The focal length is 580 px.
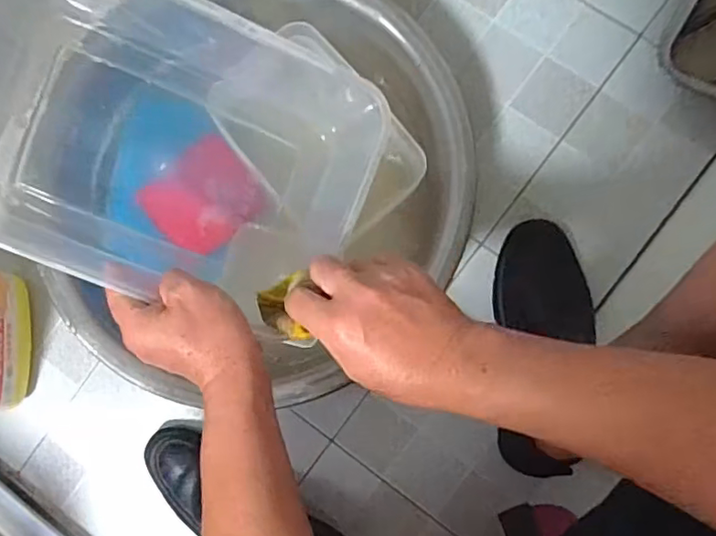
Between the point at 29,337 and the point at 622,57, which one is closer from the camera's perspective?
the point at 29,337

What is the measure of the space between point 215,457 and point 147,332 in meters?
0.105

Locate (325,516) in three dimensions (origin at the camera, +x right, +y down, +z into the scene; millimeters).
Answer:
(-40, 307, 690)

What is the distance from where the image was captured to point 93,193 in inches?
26.05

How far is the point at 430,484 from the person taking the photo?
0.708 metres

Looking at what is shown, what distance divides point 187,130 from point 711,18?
0.599 metres

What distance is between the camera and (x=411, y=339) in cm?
38.2

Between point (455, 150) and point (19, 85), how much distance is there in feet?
1.364

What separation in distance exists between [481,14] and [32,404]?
2.526ft

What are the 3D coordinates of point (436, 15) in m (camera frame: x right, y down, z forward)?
(0.088, -0.303, 0.768)

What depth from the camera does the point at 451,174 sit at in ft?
2.028

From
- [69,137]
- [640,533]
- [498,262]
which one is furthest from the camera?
[498,262]

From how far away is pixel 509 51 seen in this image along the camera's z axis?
0.770 m

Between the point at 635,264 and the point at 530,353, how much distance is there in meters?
0.444

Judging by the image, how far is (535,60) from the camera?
0.770 metres

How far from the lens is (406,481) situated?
709mm

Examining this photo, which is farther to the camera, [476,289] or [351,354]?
[476,289]

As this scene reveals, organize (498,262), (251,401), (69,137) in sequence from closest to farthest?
(251,401)
(69,137)
(498,262)

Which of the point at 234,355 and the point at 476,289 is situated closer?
the point at 234,355

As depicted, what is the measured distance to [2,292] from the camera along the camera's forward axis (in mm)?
639

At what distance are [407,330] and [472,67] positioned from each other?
485 mm

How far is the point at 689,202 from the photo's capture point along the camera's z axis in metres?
0.749

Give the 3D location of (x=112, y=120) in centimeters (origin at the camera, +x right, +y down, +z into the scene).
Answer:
(-28.7, -17.0, 66.0)
